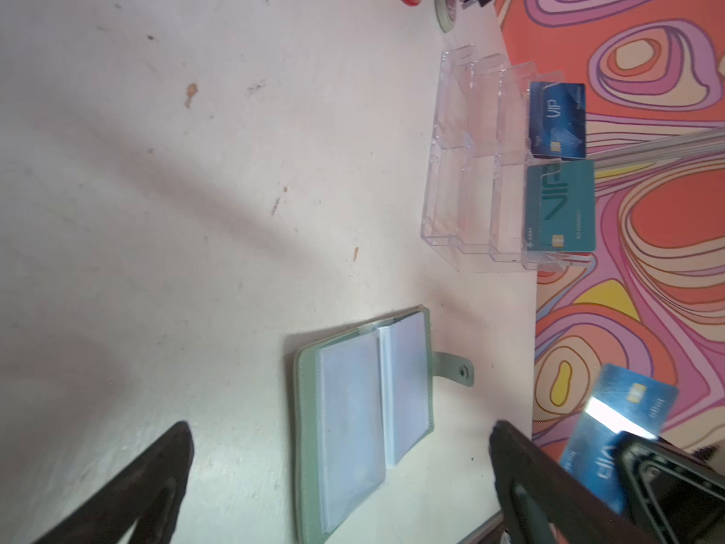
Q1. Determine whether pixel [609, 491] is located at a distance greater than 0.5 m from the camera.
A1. no

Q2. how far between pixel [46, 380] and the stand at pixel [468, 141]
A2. around 0.341 m

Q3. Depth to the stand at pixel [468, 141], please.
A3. around 0.313 m

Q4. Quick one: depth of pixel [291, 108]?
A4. around 0.163 m

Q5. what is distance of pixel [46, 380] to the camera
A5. around 0.086 m

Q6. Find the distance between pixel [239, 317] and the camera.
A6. around 0.137 m

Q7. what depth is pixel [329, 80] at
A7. around 0.188 m

